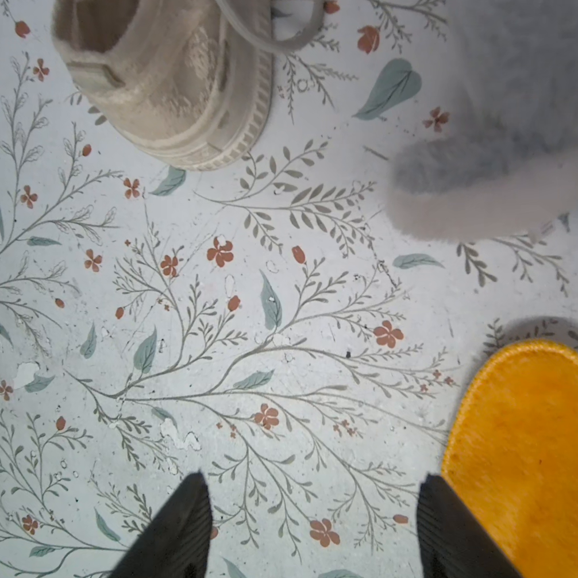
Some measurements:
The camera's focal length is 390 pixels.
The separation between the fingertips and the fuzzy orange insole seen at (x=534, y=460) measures fourteen centimetres.
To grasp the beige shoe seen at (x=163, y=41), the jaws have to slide left.
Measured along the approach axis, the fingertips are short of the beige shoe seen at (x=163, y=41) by ten centimetres.
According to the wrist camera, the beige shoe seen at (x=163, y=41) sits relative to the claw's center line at ten centimetres up.
